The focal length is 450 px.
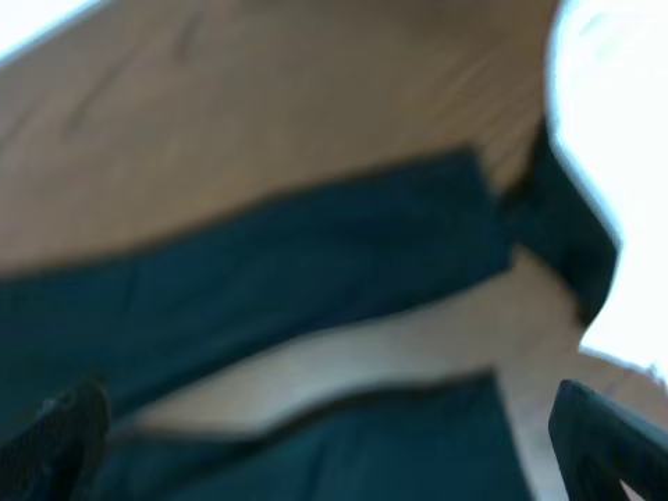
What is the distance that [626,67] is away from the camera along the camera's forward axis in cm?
36.0

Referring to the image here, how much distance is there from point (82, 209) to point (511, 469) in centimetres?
45.8

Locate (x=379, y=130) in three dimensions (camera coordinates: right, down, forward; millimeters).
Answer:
(40, -106, 397)

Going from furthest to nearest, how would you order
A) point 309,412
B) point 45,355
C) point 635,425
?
point 45,355 > point 309,412 > point 635,425

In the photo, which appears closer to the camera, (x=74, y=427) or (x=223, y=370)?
(x=74, y=427)

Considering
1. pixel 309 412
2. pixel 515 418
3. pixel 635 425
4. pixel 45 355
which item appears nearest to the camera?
pixel 635 425

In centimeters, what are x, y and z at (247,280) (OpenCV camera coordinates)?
(-8.0, 2.7, 41.3)

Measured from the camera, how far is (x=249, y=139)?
41.6 centimetres

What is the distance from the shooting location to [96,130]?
442 mm

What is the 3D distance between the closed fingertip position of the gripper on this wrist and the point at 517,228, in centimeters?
31.3

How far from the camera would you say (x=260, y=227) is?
0.412 metres

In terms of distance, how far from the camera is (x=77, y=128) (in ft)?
1.461

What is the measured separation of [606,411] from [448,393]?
320 mm

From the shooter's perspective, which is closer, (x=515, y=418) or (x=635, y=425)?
(x=635, y=425)

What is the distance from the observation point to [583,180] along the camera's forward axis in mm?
365

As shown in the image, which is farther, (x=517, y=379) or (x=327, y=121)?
(x=327, y=121)

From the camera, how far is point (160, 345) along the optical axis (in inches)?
16.73

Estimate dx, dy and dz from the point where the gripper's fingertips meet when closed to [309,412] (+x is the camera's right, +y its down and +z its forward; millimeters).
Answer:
(-21, 109, 306)

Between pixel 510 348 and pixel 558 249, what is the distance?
0.293 feet

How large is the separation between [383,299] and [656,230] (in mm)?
222

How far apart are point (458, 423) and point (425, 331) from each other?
0.081m

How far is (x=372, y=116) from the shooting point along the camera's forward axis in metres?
0.398

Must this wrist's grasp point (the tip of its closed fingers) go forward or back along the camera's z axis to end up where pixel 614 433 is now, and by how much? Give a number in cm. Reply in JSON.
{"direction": "back", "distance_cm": 1.9}

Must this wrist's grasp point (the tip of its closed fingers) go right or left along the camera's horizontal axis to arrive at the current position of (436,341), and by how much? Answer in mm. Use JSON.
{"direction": "right", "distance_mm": 88}

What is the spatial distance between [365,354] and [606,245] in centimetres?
20.7

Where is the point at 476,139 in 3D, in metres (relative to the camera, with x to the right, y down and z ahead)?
(0.121, -0.094, 0.383)

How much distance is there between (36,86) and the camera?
17.88 inches
